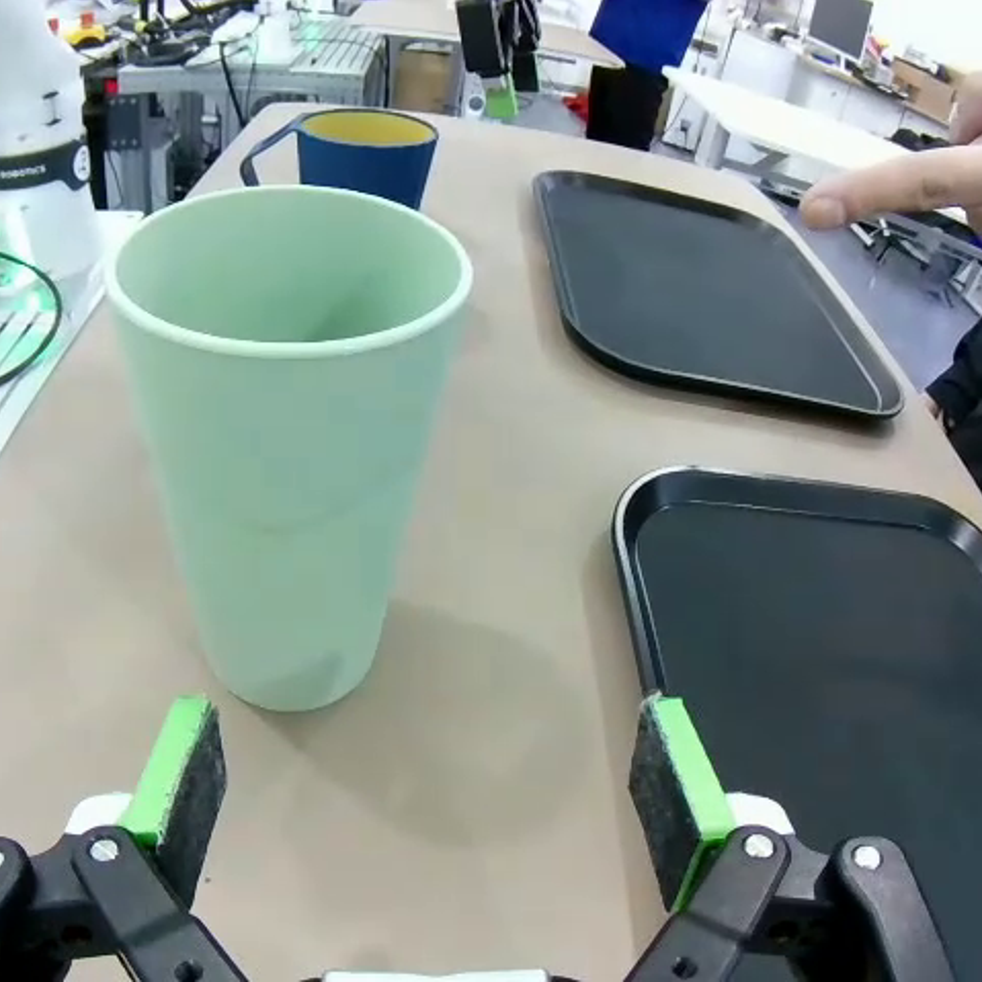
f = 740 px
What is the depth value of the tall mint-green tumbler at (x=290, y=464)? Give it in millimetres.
162 millimetres.
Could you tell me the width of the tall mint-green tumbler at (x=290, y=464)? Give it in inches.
2.9 inches.
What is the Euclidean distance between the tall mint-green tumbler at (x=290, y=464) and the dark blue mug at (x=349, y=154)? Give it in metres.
0.256 metres.
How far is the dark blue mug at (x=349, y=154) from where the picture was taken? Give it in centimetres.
35.2 centimetres.
